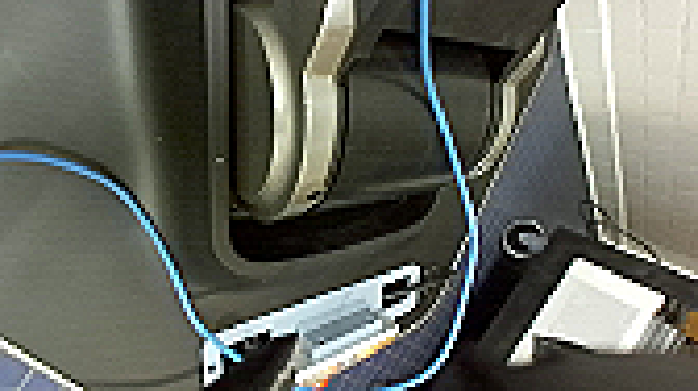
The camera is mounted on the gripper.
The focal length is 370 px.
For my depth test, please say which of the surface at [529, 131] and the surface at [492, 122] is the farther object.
the surface at [529, 131]

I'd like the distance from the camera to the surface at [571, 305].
~99.8 cm

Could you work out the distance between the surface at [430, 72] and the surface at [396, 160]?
~4.7 cm

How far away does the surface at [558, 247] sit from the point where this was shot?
~108.8 cm

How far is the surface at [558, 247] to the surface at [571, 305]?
~17.3 cm

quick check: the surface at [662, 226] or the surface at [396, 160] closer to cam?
the surface at [396, 160]

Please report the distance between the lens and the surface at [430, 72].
~18.5 cm

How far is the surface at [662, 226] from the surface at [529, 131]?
~91.2 cm

